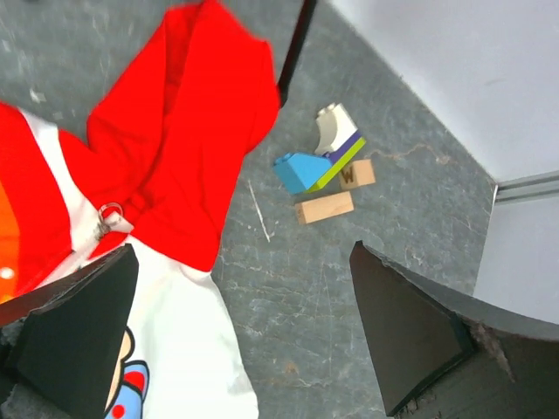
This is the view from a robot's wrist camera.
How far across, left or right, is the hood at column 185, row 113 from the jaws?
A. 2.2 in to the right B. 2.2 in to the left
B
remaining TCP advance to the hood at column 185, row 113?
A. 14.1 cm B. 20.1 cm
B
